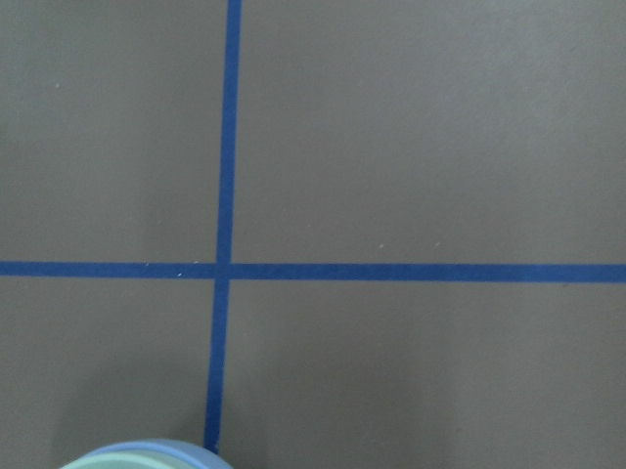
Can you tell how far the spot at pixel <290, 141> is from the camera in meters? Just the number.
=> 0.285
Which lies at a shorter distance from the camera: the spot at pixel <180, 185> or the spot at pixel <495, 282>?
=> spot at pixel <495, 282>
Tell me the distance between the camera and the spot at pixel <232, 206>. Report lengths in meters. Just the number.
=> 0.286
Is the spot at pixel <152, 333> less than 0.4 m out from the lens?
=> yes
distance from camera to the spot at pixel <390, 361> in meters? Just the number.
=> 0.259
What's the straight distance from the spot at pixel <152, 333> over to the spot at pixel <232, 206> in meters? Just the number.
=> 0.095
